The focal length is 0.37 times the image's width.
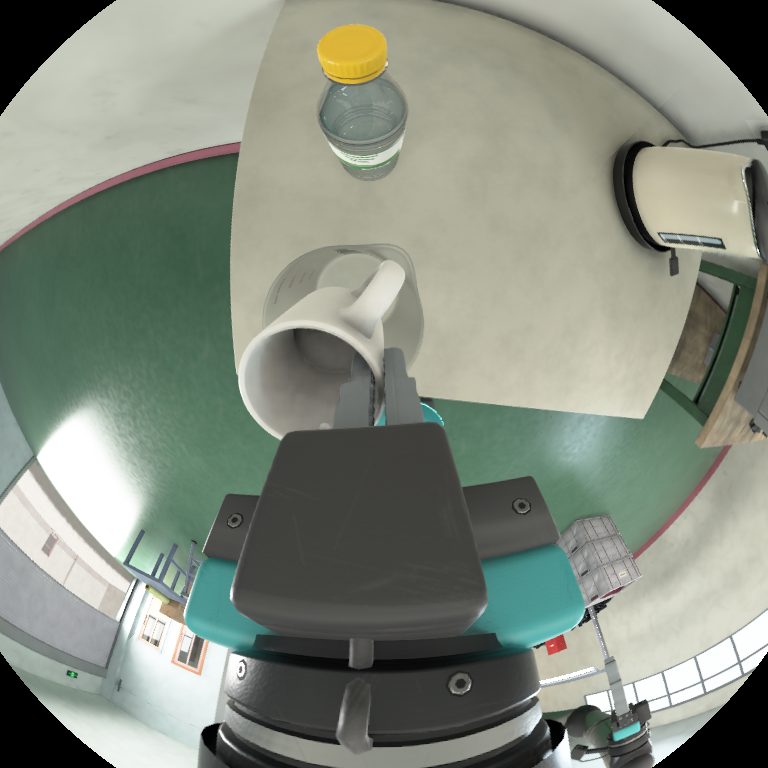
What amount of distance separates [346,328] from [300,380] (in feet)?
0.300

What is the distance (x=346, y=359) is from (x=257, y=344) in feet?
0.348

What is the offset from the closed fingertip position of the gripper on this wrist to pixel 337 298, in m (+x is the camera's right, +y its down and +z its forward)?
(-0.026, -0.039, -0.001)

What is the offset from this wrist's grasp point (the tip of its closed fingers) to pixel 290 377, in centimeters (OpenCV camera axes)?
(-6.5, 0.9, 2.9)

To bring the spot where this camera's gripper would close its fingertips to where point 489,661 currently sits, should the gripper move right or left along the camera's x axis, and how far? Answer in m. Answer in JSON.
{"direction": "right", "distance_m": 0.017}

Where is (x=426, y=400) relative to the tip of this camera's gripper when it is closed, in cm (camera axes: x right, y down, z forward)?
(18.4, 8.4, 102.4)

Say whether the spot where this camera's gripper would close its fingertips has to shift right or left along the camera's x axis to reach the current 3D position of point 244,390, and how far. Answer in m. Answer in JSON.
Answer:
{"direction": "left", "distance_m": 0.073}

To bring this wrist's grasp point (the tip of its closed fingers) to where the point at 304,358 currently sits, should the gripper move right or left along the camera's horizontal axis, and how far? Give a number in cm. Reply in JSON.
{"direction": "left", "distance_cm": 6.3}

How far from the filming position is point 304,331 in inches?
8.52

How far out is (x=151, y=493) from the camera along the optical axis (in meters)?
2.007

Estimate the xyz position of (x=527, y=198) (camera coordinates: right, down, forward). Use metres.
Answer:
(0.175, -0.227, 0.261)

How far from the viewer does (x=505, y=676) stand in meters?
0.022

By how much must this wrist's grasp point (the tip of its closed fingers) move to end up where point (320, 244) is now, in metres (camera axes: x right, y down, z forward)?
(-0.071, -0.149, 0.127)

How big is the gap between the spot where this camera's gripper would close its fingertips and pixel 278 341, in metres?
0.073

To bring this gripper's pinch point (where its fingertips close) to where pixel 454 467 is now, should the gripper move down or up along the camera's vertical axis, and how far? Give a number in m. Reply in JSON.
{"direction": "down", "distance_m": 0.026}

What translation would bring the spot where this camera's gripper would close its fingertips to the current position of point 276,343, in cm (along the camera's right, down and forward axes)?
(-7.0, -1.4, 1.2)

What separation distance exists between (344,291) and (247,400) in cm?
9.9

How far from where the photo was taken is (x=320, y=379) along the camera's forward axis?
221mm

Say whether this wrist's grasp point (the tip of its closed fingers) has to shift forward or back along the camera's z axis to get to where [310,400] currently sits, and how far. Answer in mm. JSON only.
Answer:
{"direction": "forward", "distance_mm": 27}

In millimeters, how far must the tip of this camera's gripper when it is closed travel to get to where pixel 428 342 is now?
202
